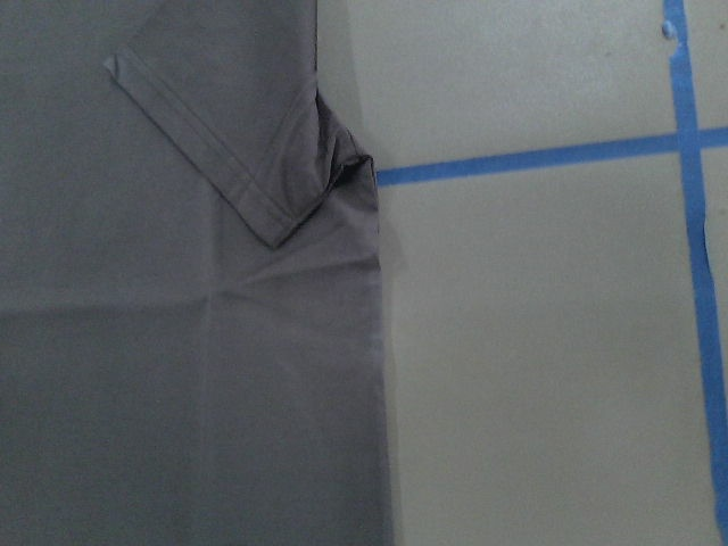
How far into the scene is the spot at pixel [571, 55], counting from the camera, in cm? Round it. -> Around 28 cm
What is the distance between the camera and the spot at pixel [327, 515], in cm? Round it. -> Around 30 cm
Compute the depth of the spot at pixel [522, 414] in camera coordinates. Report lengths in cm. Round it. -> Around 28 cm
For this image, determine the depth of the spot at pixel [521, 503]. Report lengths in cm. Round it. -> Around 28 cm
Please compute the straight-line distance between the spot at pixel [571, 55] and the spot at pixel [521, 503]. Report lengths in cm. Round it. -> Around 24 cm
